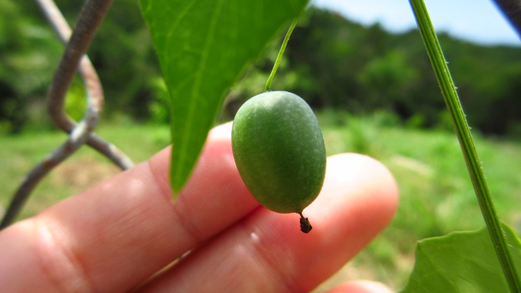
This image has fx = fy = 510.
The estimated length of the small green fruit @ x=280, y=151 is 0.020 m.
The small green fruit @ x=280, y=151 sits 0.071 m from the camera.
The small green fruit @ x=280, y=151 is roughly 0.013 m across.
